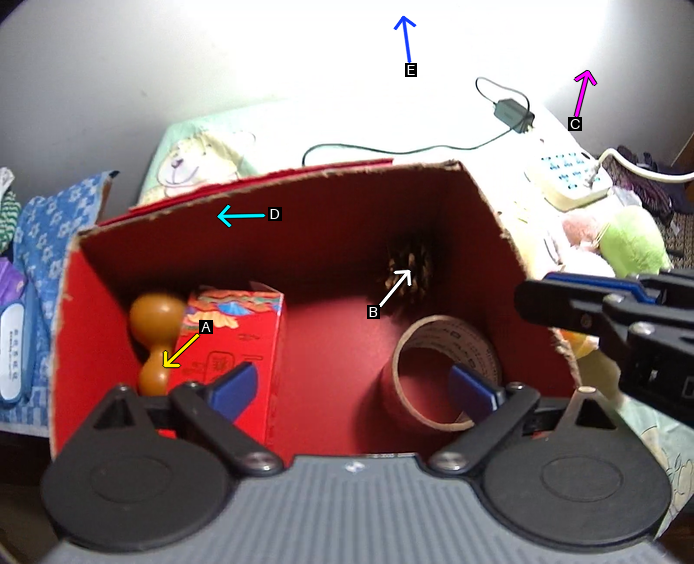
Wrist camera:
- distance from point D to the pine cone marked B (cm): 15
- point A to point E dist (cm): 55
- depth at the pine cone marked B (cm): 26
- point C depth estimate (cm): 45
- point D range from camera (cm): 19
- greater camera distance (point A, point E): point E
